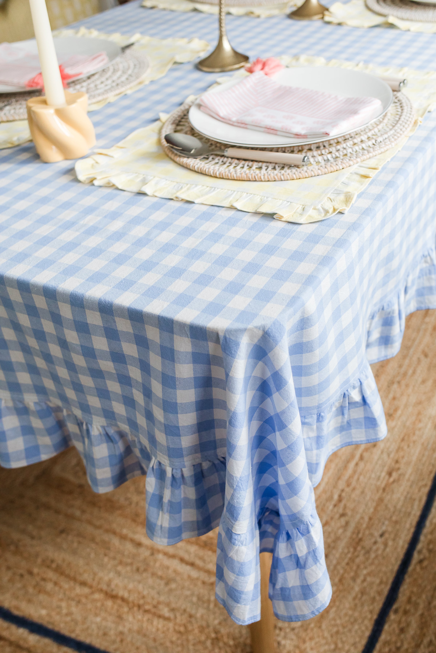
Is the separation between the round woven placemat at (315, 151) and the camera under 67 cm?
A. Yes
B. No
B.
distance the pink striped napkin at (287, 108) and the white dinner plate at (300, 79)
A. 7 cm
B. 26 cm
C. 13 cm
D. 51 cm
C.
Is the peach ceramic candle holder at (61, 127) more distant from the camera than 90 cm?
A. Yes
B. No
A.
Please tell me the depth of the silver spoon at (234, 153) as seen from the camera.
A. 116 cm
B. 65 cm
A.
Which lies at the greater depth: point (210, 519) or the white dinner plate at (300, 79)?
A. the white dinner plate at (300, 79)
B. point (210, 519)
A.
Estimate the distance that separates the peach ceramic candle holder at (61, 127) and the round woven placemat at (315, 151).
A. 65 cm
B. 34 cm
B.
